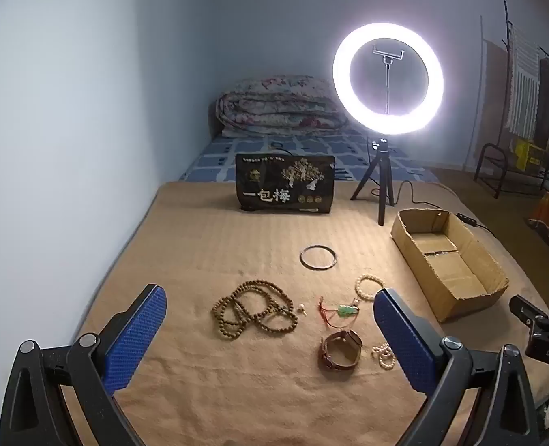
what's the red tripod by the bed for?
The tripod is black; it holds up a light
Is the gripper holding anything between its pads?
No, there's nothing held between the pads.
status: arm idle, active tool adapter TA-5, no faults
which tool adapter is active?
The active tool adapter is TA-5.
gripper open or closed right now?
Open, jaws wide apart
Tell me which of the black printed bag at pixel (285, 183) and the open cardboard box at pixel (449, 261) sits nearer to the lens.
open cardboard box
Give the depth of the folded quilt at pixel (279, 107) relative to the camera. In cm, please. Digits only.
120.1
